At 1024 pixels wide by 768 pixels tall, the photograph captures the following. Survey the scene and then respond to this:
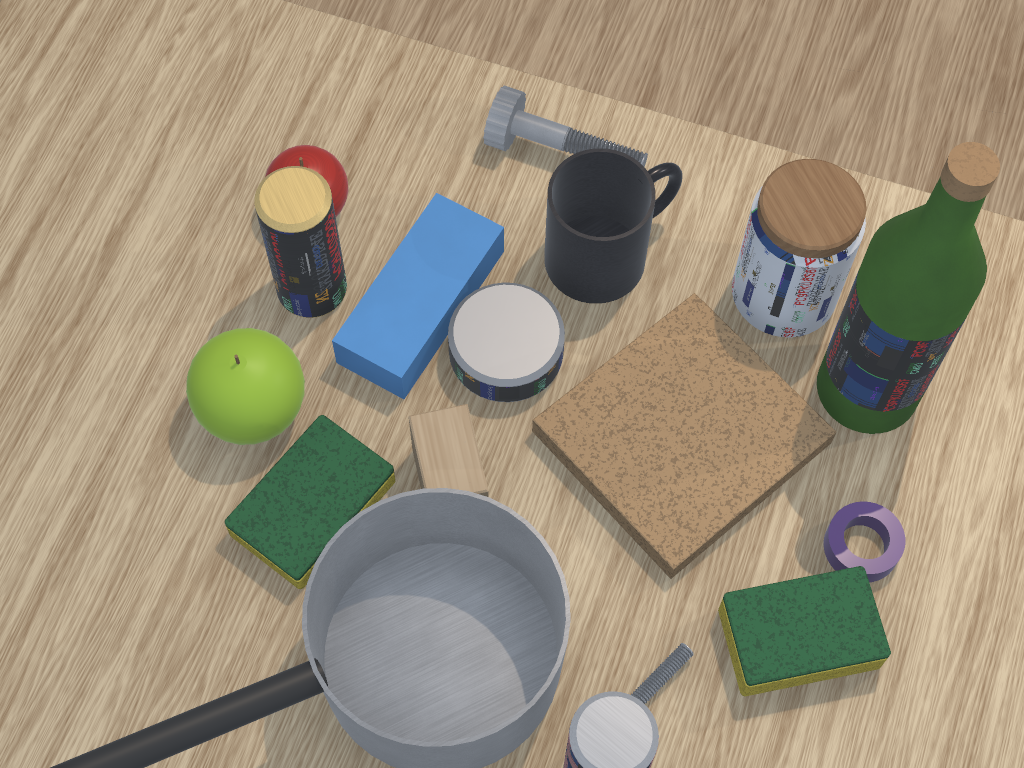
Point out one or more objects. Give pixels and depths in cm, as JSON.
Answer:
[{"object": "block", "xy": [418, 295], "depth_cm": 121.2}]

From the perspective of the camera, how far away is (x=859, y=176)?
1302 millimetres

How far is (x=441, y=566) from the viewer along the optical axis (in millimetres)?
1158

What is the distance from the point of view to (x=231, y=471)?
119.2 centimetres

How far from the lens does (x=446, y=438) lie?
113.5 cm

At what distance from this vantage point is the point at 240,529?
114.5 cm

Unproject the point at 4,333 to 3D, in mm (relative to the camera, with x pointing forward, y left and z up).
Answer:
(1238, 379, 38)

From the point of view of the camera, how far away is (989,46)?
2.12 m

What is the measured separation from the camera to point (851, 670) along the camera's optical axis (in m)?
1.12

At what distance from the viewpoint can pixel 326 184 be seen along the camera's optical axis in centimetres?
114.1

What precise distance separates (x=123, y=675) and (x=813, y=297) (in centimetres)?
54.7

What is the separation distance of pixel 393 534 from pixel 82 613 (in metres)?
0.22

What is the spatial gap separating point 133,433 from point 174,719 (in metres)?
0.27

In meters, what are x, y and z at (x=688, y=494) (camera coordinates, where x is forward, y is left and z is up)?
(1.162, -0.124, -0.077)

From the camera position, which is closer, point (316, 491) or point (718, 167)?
point (316, 491)

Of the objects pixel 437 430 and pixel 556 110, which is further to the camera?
pixel 556 110

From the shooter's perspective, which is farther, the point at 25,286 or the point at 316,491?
the point at 25,286

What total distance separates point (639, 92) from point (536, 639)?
1.10 meters
